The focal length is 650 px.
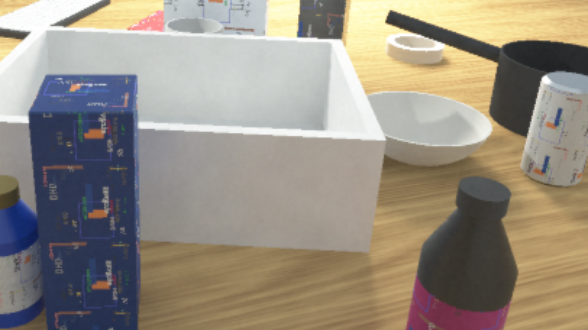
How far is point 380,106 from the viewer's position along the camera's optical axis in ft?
2.908

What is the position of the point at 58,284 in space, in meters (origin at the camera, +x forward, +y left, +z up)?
(0.471, 0.174, -0.088)

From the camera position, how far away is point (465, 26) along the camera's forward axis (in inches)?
55.49

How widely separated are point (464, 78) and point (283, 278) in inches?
25.30

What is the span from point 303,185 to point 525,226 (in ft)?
0.847

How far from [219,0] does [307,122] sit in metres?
0.232

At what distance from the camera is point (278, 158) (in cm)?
59.0

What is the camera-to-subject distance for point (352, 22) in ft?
4.529

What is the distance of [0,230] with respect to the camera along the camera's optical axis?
466 mm

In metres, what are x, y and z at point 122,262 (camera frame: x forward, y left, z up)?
(0.472, 0.127, -0.072)

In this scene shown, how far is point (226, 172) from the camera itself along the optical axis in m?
0.593

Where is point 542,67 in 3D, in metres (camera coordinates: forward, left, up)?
(1.022, -0.372, 0.150)

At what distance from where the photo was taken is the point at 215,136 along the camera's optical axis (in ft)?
1.887

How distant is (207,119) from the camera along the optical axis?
0.876 m

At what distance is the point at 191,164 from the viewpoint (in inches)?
23.10
